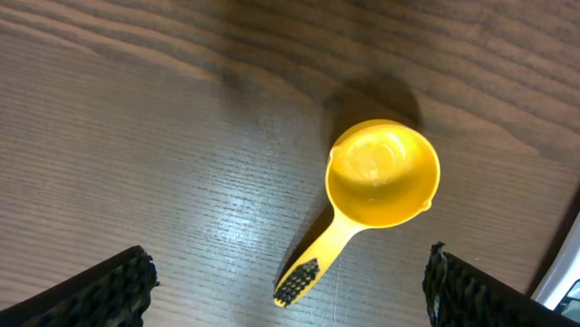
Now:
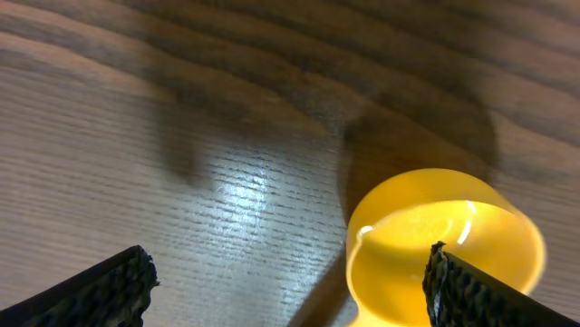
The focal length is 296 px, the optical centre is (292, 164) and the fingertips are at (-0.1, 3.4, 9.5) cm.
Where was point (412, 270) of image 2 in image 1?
[368, 196]
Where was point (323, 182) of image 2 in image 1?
[310, 135]
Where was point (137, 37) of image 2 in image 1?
[201, 44]
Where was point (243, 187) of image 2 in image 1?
[259, 139]
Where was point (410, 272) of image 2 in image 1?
[367, 197]
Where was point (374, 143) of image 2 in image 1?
[343, 110]
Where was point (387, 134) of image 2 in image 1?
[350, 104]
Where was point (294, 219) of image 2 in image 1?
[292, 162]
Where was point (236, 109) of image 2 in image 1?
[257, 88]
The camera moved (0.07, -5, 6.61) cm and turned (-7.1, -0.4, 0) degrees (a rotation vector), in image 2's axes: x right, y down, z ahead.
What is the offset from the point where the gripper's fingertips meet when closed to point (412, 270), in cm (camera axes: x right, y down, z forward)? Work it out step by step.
Match in image 1: (368, 196)
Lens distortion: small
Corrected for the turn = (368, 196) rotated by (7.1, 0.4, 0) degrees = (370, 159)
Disparity in y = 159 - 270 = -111 px
Pixels from centre = 159 - 164 = -5 px
Depth = (focal length · move down - pixels from centre · move ahead) / disparity = (296 · (-5) - (-5) · 6.61) / (-111) = (-1480 - (-33.05)) / (-111) = -1446.95 / (-111) = 13.0 cm
Right of the camera = (x - centre x) · depth / focal length = (412 - 292) · 13.0 / 296 = 5.3 cm
Down from the camera = (y - centre y) · depth / focal length = (270 - 164) · 13.0 / 296 = 4.7 cm
From the fingertips = (right, down, depth) - fingertips = (5.3, 4.7, 13.0) - (-0.1, 3.4, 9.5) = (5.4, 1.3, 3.5) cm
If I closed now, would that point be between the fingertips? no
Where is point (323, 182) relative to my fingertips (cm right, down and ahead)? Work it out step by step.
Match in image 1: (310, 135)
Lens distortion: small
Corrected for the turn = (310, 135) rotated by (7.1, 0.4, 0) degrees = (312, 97)
Disparity in y = 97 - 182 = -85 px
Pixels from centre = 97 - 164 = -67 px
Depth = (focal length · move down - pixels from centre · move ahead) / disparity = (296 · (-5) - (-67) · 6.61) / (-85) = (-1480 - (-442.87)) / (-85) = -1037.13 / (-85) = 12.2 cm
Right of the camera = (x - centre x) · depth / focal length = (323 - 292) · 12.2 / 296 = 1.3 cm
Down from the camera = (y - centre y) · depth / focal length = (182 - 164) · 12.2 / 296 = 0.7 cm
From the fingertips = (right, down, depth) - fingertips = (1.3, 0.7, 12.2) - (-0.1, 3.4, 9.5) = (1.4, -2.7, 2.7) cm
If I closed now, would that point be between the fingertips? no
